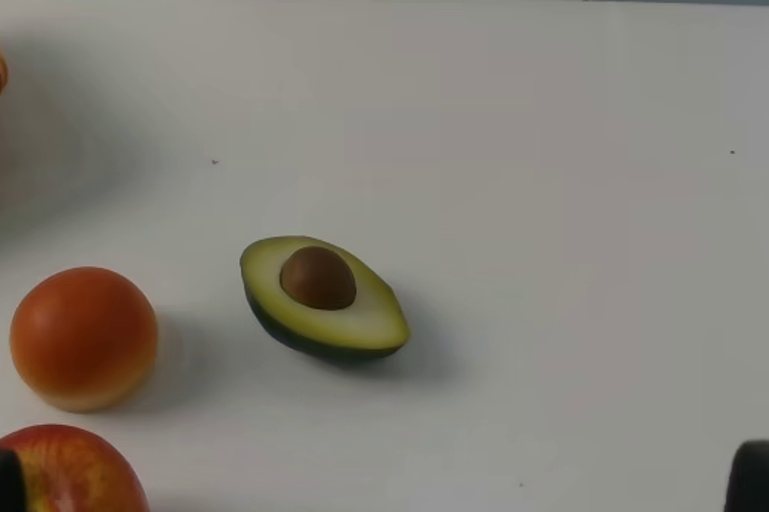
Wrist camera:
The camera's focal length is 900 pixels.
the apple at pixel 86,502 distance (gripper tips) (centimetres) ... 23
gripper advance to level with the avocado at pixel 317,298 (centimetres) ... 28
